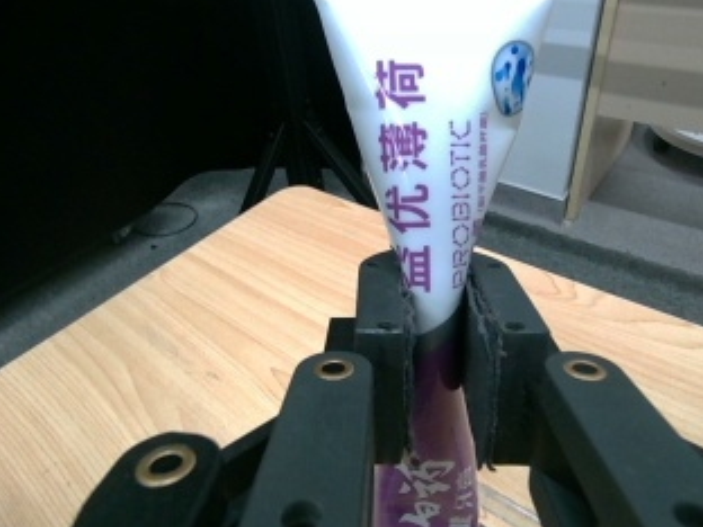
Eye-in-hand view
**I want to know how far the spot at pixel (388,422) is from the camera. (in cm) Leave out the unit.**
7.8

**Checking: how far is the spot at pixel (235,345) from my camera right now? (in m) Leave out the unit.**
0.342

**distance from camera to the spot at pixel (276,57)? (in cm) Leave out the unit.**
123.0

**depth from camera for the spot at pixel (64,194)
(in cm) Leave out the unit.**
127.9

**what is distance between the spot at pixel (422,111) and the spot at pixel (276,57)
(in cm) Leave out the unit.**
127.1

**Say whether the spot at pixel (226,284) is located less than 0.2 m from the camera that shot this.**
no

